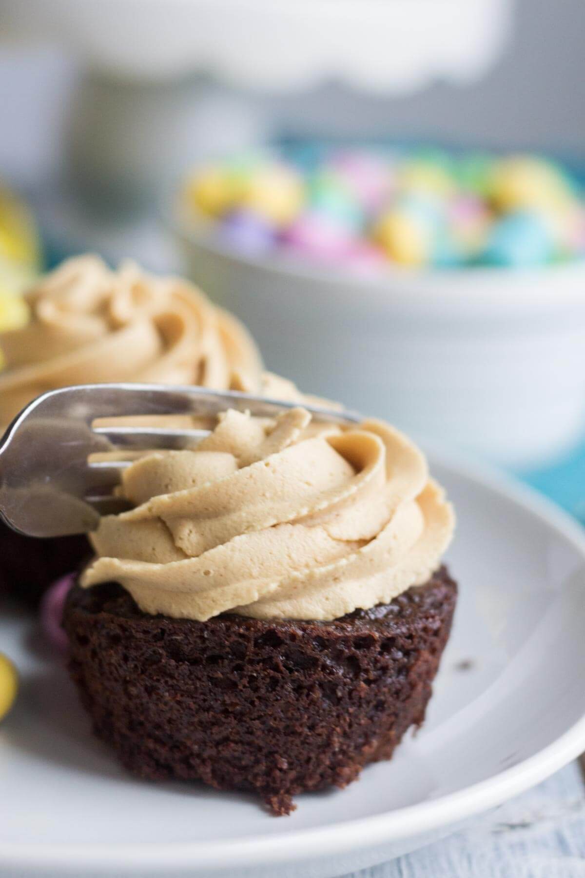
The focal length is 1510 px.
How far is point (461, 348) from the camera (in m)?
0.36
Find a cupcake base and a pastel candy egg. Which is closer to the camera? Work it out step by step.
Cupcake base: pixel (256, 688), depth ≈ 23.2 cm
Pastel candy egg: pixel (55, 612), depth ≈ 27.4 cm
Comparison: 23.2 < 27.4
Closer to the camera: cupcake base
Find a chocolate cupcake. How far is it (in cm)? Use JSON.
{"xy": [264, 605], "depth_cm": 23.1}
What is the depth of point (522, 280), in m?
0.35
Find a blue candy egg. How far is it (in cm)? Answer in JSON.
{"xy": [519, 241], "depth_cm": 38.7}
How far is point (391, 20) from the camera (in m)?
0.41
